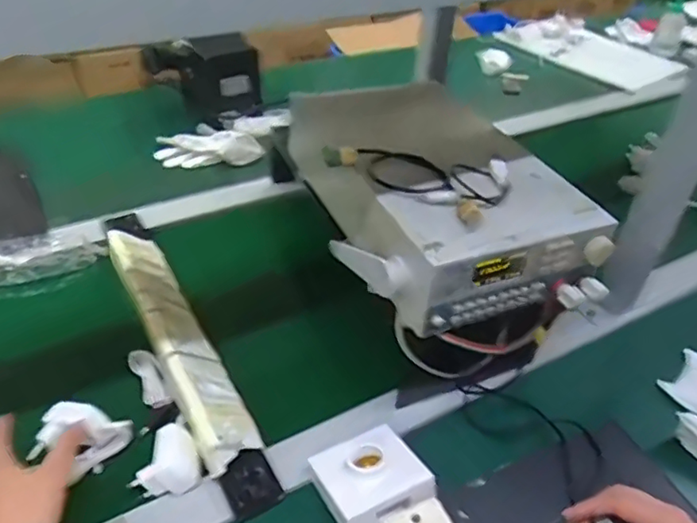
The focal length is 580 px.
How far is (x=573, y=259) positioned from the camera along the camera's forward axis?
55.5 centimetres

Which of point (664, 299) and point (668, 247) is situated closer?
point (668, 247)

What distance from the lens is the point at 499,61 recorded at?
4.466 feet

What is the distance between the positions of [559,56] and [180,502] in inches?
51.96

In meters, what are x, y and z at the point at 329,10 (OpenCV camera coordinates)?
(-0.062, -0.831, 1.936)

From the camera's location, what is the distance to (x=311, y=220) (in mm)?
744

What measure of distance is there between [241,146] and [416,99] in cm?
30.2

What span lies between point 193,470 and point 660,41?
1616 mm

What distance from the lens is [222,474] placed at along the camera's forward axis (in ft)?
1.766

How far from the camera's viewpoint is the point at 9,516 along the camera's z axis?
456 millimetres

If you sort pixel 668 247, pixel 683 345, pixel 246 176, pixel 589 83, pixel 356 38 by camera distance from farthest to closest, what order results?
pixel 356 38 → pixel 589 83 → pixel 668 247 → pixel 246 176 → pixel 683 345

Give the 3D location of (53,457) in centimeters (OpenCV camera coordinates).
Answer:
(-25.0, 16.7, 50.6)

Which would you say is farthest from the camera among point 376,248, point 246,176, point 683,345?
point 246,176

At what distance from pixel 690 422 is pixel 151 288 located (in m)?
0.597

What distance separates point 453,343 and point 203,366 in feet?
0.872

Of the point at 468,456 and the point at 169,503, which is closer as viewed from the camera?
the point at 169,503

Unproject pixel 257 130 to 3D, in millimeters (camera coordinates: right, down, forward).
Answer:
(-153, -220, 990)

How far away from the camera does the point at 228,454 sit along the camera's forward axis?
543 millimetres

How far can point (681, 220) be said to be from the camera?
990 millimetres

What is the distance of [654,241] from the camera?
1088mm

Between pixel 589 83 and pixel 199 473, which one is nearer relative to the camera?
pixel 199 473

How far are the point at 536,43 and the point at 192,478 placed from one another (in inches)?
51.31

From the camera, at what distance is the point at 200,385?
23.51 inches
